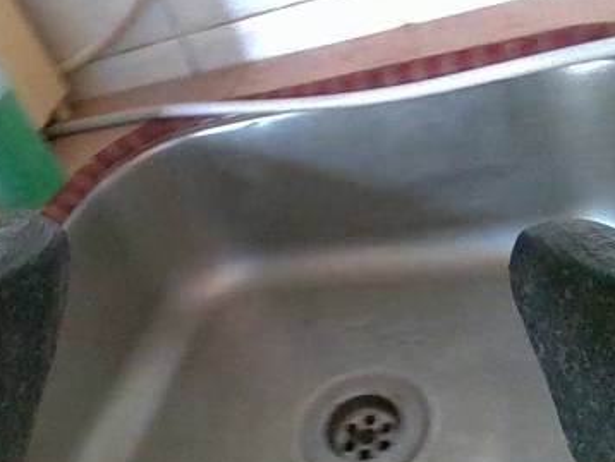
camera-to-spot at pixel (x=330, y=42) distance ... 21.2 in
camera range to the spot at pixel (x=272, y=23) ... 21.3 in
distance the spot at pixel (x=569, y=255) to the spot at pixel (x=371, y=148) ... 15.5 in
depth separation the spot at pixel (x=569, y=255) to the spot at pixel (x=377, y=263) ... 17.6 in
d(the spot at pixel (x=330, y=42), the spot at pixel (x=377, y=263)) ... 6.9 in
